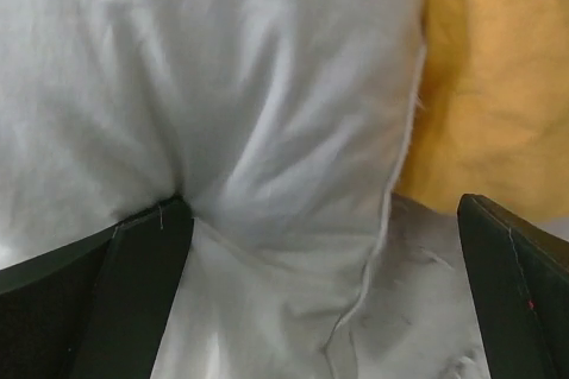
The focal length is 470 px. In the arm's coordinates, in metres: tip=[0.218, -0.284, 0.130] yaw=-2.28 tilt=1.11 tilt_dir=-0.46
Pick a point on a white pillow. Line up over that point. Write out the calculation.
White pillow: at (192, 25)
Spot straight below the gripper: (323, 205)
Offset right in the picture ≈ -0.006 m
Offset up in the picture ≈ 0.041 m
Picture right, in the arm's axes = (cos(yaw), sin(yaw)) = (cos(-2.28), sin(-2.28)) = (-0.651, -0.759)
Picture up, in the arm's axes = (-sin(yaw), cos(yaw)) = (0.759, -0.651)
Move = offset right × picture right + offset up × picture up = -0.006 × (-0.651, -0.759) + 0.041 × (0.759, -0.651) = (0.035, -0.022) m
Goal = tip + move = (0.218, -0.284) + (0.035, -0.022) = (0.253, -0.306) m
Length of the move = √(0.035² + (-0.022)²) = 0.041 m
Lined up already (within 0.02 m)? 0.041 ≥ 0.02, so no
